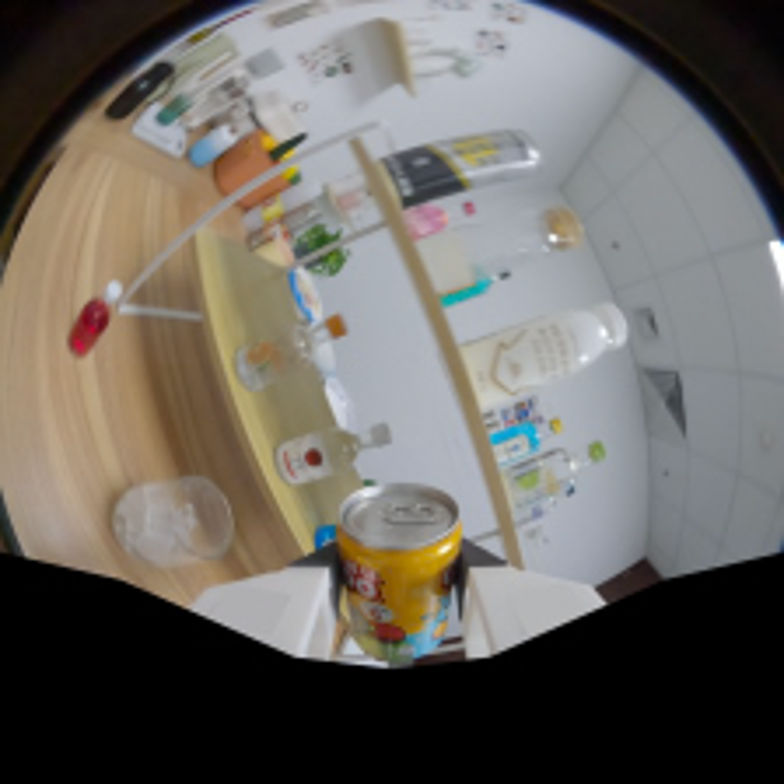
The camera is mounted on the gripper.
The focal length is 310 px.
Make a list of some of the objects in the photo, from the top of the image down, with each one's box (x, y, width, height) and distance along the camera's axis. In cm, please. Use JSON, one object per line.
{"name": "bottle with black label", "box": [378, 130, 161, 80], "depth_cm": 19.1}
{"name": "orange container", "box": [214, 133, 76, 77], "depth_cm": 48.4}
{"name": "wooden shelf", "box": [350, 140, 175, 427], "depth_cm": 18.4}
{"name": "clear glass bottle", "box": [494, 206, 90, 50], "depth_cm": 19.6}
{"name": "green potted plant", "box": [294, 224, 56, 52], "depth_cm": 130.2}
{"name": "white bottle", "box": [494, 301, 132, 95], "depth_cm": 19.6}
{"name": "clear glass bottle", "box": [234, 315, 112, 77], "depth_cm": 22.5}
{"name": "white bottle", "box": [276, 424, 116, 59], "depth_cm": 23.1}
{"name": "bottle with green cap", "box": [504, 441, 102, 81], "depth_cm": 20.8}

